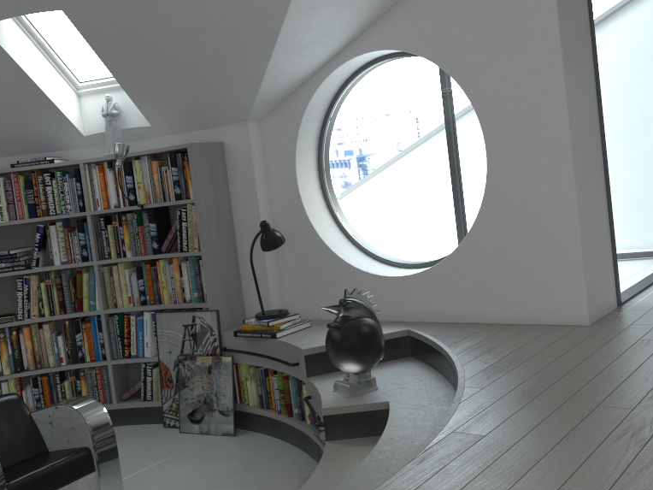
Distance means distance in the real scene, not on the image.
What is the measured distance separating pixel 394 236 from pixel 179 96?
2027 cm

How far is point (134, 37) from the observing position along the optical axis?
4749 millimetres

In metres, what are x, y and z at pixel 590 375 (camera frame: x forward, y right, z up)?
(3.32, 1.14, -0.57)

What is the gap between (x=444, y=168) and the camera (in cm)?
2470

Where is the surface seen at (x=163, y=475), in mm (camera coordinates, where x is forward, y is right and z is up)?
(4665, -1000, -1416)

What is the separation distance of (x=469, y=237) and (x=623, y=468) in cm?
241

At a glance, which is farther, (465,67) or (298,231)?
(298,231)

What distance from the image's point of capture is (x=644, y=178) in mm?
26697

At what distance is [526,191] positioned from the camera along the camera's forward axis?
172 inches

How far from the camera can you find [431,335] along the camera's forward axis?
4486 mm

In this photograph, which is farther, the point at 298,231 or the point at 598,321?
the point at 298,231

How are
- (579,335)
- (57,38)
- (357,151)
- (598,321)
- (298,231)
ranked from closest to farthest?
(579,335) → (598,321) → (298,231) → (57,38) → (357,151)

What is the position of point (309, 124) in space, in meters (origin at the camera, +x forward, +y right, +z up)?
(5.38, -0.12, 0.86)

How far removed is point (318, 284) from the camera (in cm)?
540

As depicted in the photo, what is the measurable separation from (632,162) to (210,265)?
80.4 ft

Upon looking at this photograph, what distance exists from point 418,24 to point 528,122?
0.94 m

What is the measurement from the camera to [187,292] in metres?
5.58

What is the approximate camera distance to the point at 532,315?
14.6 feet

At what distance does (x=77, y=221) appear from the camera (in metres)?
5.76

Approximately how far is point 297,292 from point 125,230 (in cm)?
139

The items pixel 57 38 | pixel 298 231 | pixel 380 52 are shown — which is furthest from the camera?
pixel 57 38

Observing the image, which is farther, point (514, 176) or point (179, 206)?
point (179, 206)

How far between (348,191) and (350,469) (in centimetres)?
2227
